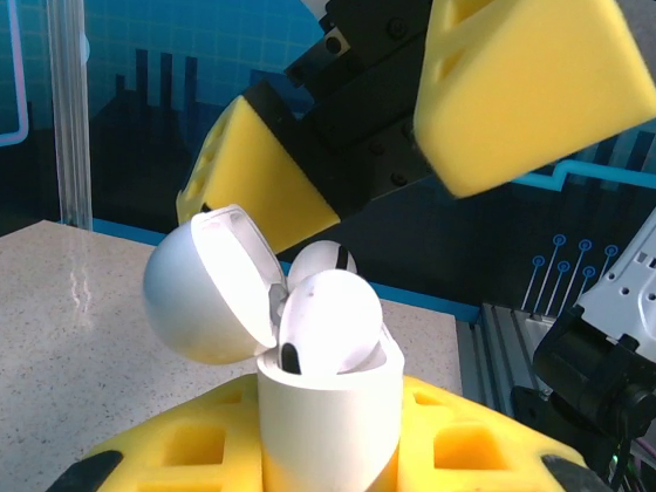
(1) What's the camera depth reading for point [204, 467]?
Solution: 5.9 cm
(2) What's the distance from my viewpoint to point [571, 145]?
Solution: 7.3 cm
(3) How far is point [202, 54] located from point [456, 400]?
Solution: 73.0 cm
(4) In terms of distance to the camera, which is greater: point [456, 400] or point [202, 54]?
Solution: point [202, 54]
